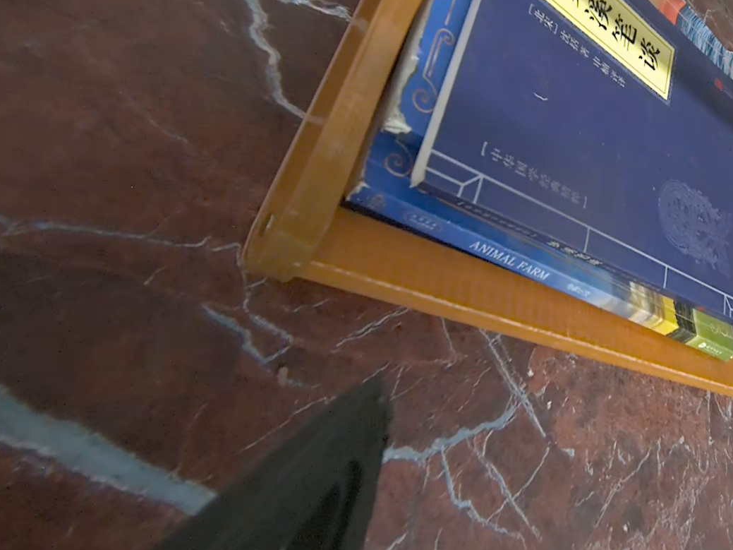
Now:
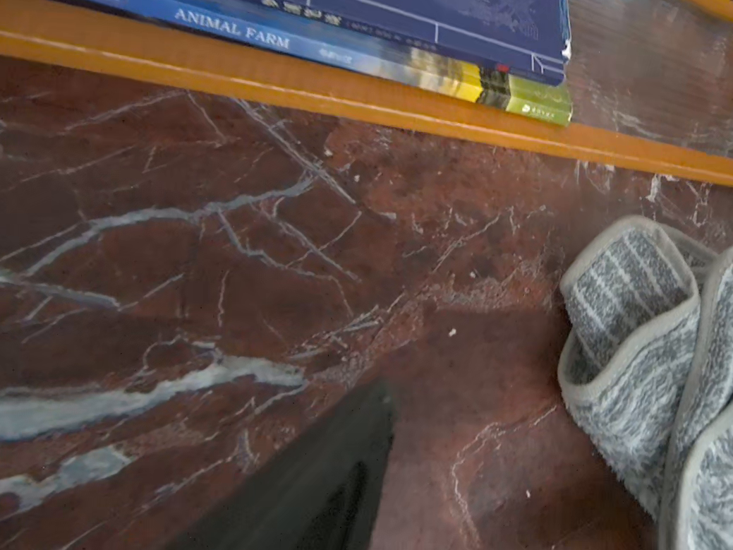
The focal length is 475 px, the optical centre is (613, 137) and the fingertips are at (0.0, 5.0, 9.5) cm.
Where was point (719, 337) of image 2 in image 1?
out of view
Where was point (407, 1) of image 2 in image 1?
[648, 241]
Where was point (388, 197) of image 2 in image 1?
[570, 428]
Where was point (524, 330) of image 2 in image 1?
out of view
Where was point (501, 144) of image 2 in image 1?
[674, 380]
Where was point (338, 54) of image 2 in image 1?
[580, 289]
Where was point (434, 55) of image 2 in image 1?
[647, 288]
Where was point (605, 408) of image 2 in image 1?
out of view
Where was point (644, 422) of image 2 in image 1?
out of view
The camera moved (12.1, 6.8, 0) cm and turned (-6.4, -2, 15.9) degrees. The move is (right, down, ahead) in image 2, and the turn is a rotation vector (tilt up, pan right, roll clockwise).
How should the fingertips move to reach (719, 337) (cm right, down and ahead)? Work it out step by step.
Same point in image 1: out of view, so can't triangulate
Depth ≈ 21.1 cm
Right of the camera ≈ 4.8 cm
Down from the camera ≈ 8.3 cm
Offset = (right, down, depth) − fingertips = (4.8, 8.3, 21.1) − (0.0, 5.0, 9.5) = (4.8, 3.3, 11.6) cm
Between the fingers? no
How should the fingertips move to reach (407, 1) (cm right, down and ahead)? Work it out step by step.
Same point in image 1: (648, 241)
Lens distortion: small
With the camera's turn undone = (648, 241) rotated by (6.4, 2, -15.9) degrees = (683, 172)
Parallax in x = 683 − 407 = 276 px
Pixels from centre = 683 − 613 = 70 px
Depth = (focal length × move right − pixels from centre × move ahead) / parallax = (475 × 12.1 − 70 × 0) / 276 = (5747.5 − 0) / 276 = 5747.5 / 276 = 20.8 cm
Right of the camera ≈ -9.0 cm
Down from the camera ≈ -5.6 cm
Offset = (right, down, depth) − fingertips = (-9.0, -5.6, 20.8) − (0.0, 5.0, 9.5) = (-9.0, -10.6, 11.3) cm
Between the fingers? no
